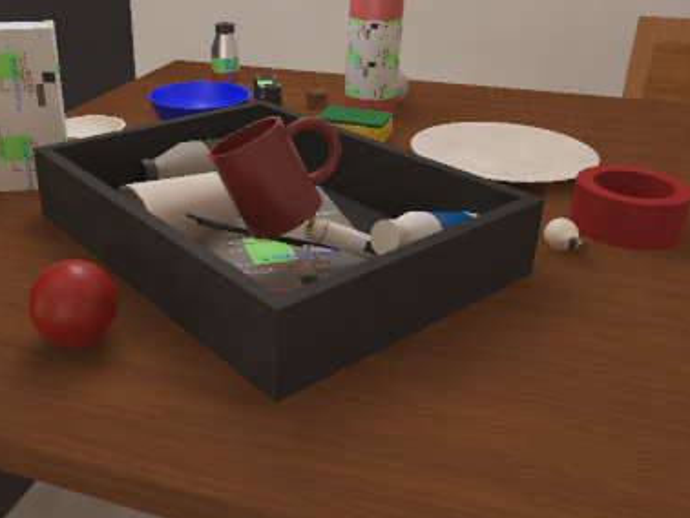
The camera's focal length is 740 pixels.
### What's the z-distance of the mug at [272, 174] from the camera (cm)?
58.7 cm.

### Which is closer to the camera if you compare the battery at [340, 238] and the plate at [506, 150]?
The battery.

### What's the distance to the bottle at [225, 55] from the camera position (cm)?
112.4 cm.

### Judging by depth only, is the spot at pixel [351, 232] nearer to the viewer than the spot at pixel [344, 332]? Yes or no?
No.

